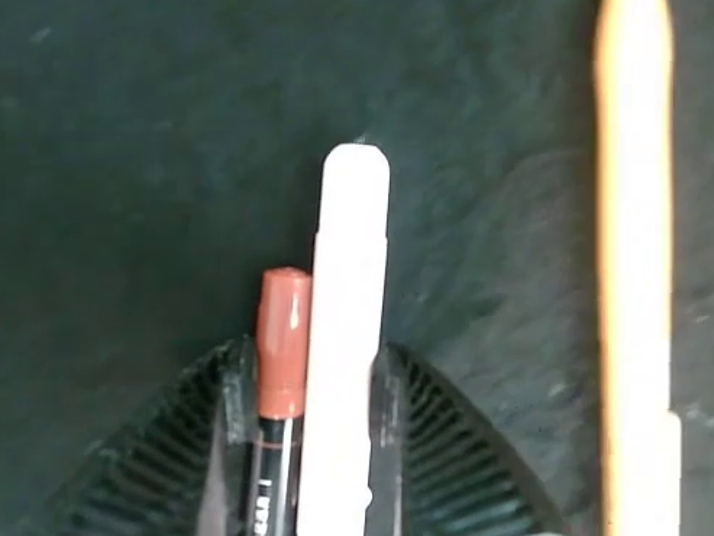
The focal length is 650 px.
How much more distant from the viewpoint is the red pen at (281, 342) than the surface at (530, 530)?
about 3.4cm
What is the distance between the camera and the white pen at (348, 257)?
about 12.5cm
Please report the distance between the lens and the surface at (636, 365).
about 13.6cm
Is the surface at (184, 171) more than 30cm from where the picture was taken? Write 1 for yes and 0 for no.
0
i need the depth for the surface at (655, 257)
about 13.3cm
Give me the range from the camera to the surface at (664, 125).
about 13.1cm
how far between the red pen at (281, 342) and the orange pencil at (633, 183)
about 7.5cm
